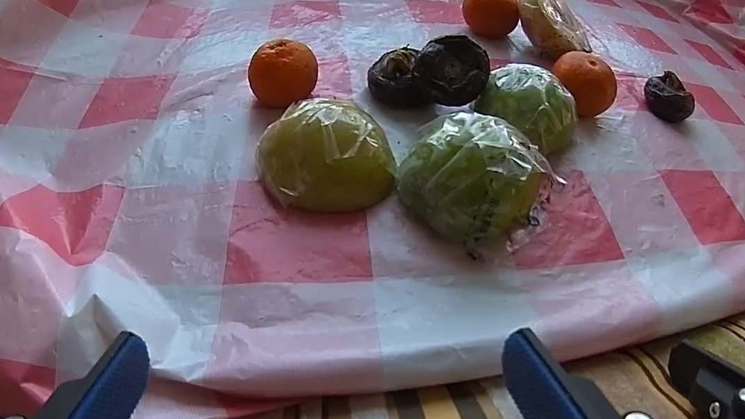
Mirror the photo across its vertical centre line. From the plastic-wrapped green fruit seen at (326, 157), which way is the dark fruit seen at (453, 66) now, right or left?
left
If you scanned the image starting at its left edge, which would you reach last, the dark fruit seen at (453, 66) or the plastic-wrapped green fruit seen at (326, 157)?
the dark fruit
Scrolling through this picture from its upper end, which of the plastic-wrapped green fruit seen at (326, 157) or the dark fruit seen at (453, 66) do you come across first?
the dark fruit
